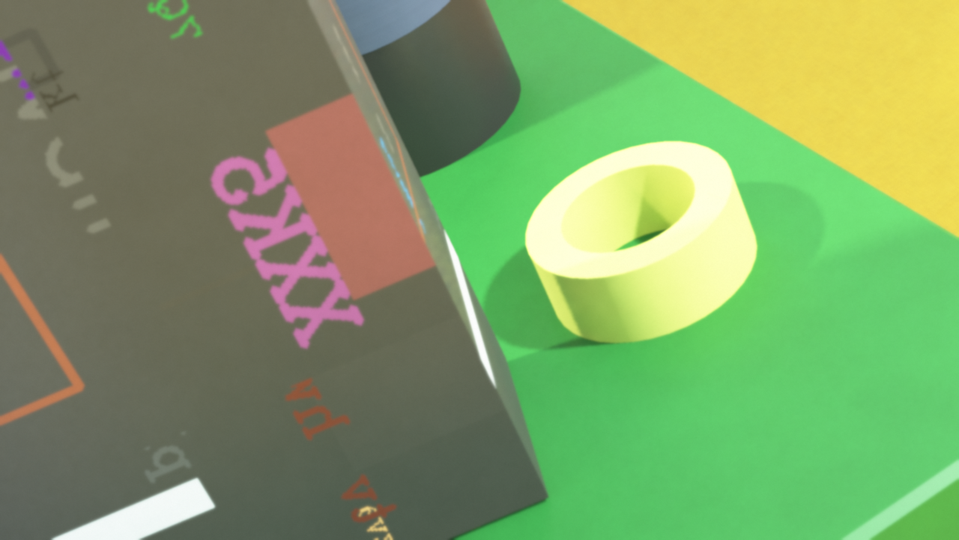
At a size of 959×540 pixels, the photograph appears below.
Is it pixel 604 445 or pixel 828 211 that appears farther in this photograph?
pixel 828 211

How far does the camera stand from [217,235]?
366mm

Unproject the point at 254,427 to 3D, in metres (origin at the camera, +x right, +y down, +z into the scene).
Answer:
(-0.044, 0.031, 0.390)

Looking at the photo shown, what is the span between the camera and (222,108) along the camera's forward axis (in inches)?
13.91

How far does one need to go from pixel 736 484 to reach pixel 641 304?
0.06 meters

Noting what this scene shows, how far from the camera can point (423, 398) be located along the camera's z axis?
0.39 m

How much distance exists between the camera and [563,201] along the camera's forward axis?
0.46 metres

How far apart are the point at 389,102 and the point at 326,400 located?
0.490 feet

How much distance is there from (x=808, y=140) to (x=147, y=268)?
1502 mm

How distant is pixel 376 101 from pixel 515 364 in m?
0.08

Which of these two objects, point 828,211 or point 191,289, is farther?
point 828,211

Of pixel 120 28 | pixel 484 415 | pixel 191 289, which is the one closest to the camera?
pixel 120 28

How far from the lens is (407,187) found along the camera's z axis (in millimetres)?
387

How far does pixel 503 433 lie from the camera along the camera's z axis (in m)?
0.40

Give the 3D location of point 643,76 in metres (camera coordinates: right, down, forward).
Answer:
(0.044, -0.052, 0.533)

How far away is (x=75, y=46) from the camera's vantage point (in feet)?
1.12

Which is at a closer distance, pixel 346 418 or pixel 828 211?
pixel 346 418

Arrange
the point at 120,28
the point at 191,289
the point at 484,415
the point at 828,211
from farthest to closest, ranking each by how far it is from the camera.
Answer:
the point at 828,211
the point at 484,415
the point at 191,289
the point at 120,28

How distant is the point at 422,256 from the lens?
376 millimetres

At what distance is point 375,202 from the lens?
1.208 ft

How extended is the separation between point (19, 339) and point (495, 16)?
256 mm

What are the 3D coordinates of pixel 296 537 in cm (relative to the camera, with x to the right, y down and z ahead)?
(-3.7, 5.4, 40.6)

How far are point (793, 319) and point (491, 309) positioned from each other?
0.08m
